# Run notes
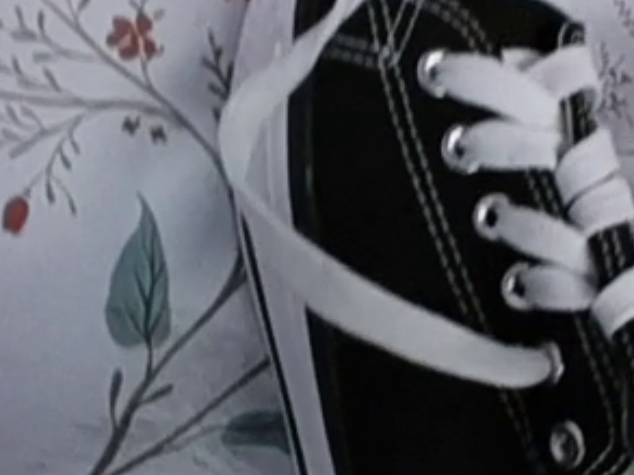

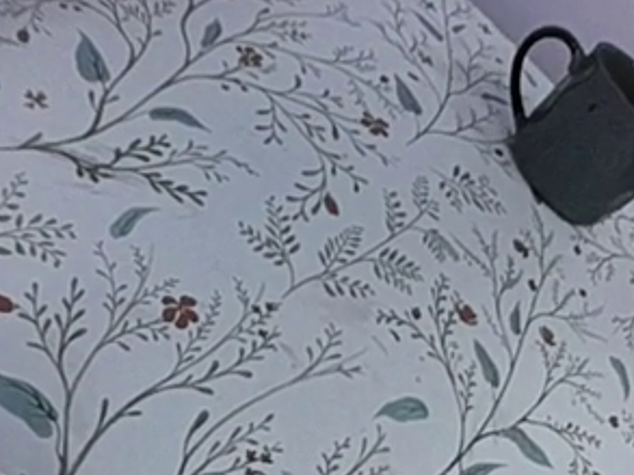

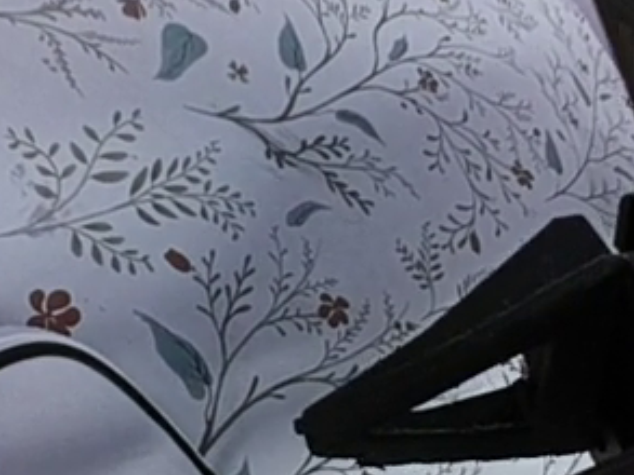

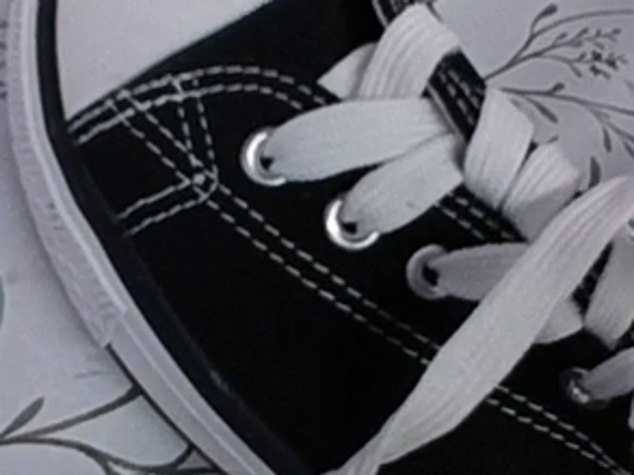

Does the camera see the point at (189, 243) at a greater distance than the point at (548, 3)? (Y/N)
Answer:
N.
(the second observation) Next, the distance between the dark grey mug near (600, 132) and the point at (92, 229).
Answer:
29.1 cm.
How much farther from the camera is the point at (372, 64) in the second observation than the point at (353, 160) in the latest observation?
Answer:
31.3 cm.
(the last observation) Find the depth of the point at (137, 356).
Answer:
12.0 cm.
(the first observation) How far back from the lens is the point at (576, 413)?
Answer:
13.4 cm.
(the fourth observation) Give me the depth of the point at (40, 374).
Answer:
13.1 cm.
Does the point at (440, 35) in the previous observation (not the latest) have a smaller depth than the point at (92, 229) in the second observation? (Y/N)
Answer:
N.
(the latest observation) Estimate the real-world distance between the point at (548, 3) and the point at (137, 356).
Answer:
16.2 cm.
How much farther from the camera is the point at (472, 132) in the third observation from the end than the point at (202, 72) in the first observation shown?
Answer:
27.4 cm.
